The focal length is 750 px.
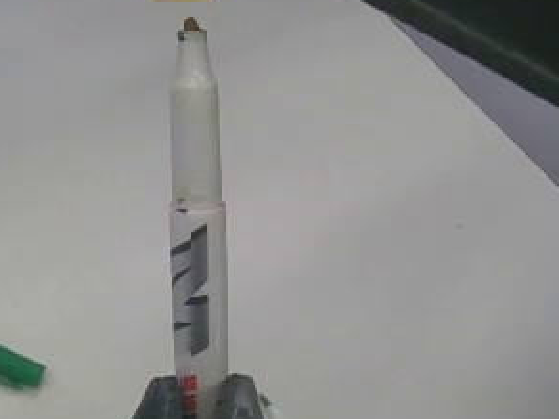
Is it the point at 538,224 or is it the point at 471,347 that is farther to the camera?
the point at 538,224

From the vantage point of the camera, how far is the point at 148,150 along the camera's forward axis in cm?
43.9

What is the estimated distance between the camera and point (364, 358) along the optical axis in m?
0.418

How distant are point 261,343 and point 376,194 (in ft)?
0.534

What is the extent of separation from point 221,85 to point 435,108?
0.638ft

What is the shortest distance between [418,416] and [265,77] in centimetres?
25.6

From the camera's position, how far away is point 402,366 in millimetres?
428

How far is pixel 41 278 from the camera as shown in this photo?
0.355m

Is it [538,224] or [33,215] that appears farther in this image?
[538,224]

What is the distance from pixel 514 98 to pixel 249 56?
0.261m

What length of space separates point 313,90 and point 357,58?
0.071m

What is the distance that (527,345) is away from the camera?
488 millimetres

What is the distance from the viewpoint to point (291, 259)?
438mm

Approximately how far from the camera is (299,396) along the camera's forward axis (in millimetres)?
381

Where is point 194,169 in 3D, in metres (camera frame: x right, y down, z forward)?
(-0.015, -0.007, 0.127)

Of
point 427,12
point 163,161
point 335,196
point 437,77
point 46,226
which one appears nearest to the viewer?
point 427,12

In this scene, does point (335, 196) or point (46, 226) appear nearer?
point (46, 226)

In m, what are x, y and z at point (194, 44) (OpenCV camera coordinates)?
(-0.014, -0.027, 0.127)

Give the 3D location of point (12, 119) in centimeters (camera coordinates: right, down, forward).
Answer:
(-14.6, -4.9, 40.6)

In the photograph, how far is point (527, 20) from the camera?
113mm

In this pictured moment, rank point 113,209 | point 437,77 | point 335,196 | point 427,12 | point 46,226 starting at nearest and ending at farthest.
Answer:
point 427,12
point 46,226
point 113,209
point 335,196
point 437,77

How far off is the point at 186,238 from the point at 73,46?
0.366 meters

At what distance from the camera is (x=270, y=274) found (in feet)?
1.391
